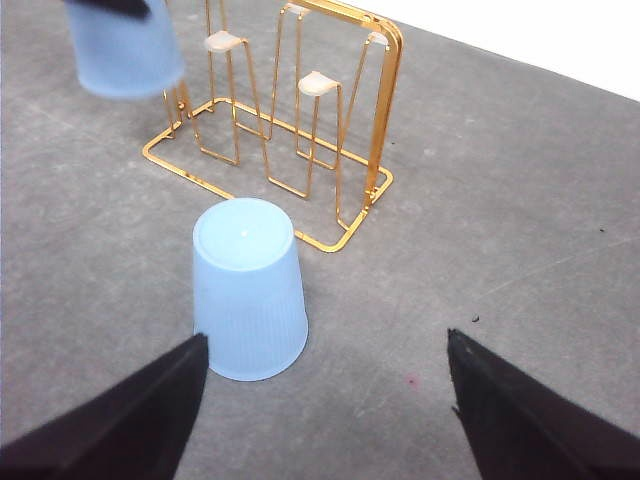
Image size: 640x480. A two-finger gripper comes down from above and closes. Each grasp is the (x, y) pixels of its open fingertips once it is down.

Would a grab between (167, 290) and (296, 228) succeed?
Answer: Yes

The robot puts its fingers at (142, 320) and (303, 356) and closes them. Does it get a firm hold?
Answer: No

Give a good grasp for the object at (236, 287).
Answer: [[176, 283], [314, 269]]

